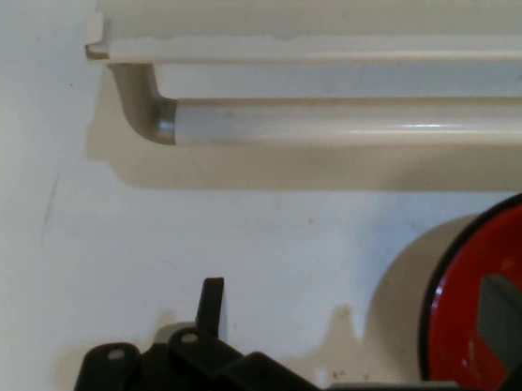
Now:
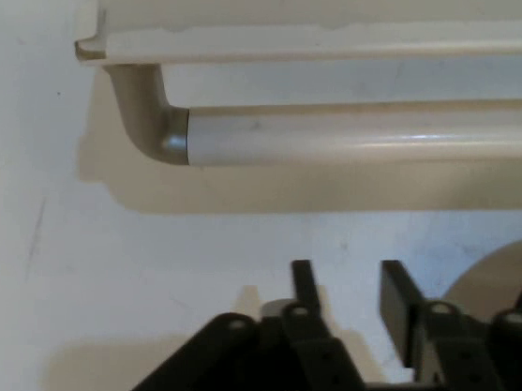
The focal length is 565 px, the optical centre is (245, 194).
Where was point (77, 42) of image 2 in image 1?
[87, 45]
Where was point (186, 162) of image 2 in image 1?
[173, 143]
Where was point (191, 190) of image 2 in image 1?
[182, 170]
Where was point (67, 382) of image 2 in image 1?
[74, 327]
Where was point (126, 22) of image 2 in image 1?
[126, 30]
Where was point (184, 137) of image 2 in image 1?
[171, 122]
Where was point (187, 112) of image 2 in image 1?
[175, 102]
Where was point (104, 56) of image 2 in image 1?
[108, 57]
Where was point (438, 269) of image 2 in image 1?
[387, 240]
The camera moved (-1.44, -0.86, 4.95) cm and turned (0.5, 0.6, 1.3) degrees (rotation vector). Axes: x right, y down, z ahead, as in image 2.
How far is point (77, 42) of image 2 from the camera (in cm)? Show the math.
In image 1: (87, 45)
Lens distortion: small
Without the rotation = (87, 45) rotated by (-0.5, -0.6, -1.3) degrees = (78, 54)
Disparity in y = 54 − 42 = 12 px
Pixels from centre = 54 − 194 = -140 px
Depth = (focal length × move down − pixels from centre × move ahead) ÷ disparity = (565 × (-0.86) − (-140) × 4.95) ÷ 12 = (-485.9 − (-693)) ÷ 12 = 207.1 ÷ 12 = 17.3 cm
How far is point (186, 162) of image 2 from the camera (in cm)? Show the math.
In image 1: (173, 143)
Lens distortion: small
Without the rotation = (173, 143) rotated by (-0.5, -0.6, -1.3) degrees = (166, 150)
Disparity in x = 166 − 186 = -20 px
Pixels from centre = 166 − 245 = -79 px
Depth = (focal length × move right − pixels from centre × move ahead) ÷ disparity = (565 × (-1.44) − (-79) × 4.95) ÷ (-20) = (-813.6 − (-391.05)) ÷ (-20) = -422.55 ÷ (-20) = 21.1 cm
